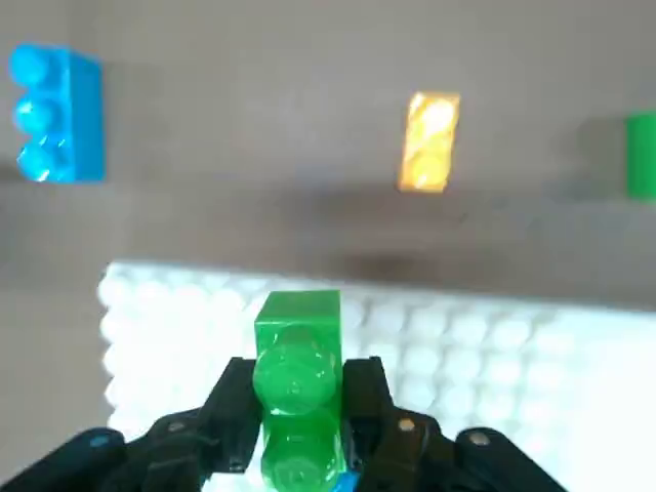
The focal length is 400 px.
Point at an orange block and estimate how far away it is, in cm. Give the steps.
Pixel: (431, 140)
Opposite edges: (423, 191), (435, 93)
Size in pixels = √((435 − 423)² + (191 − 93)²) = 99 px
True size ≈ 6.3 cm
Depth = focal length × true size ÷ size in pixels = 400 × 6.3 ÷ 99 = 25.5 cm
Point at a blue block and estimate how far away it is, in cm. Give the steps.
Pixel: (56, 112)
Opposite edges: (55, 48), (62, 182)
Size in pixels = √((62 − 55)² + (182 − 48)²) = 134 px
True size ≈ 9.5 cm
Depth = focal length × true size ÷ size in pixels = 400 × 9.5 ÷ 134 = 28.4 cm
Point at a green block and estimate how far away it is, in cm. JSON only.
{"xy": [299, 385], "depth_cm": 11.4}
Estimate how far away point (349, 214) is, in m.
0.325
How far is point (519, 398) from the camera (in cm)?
31.2
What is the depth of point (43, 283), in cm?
36.8
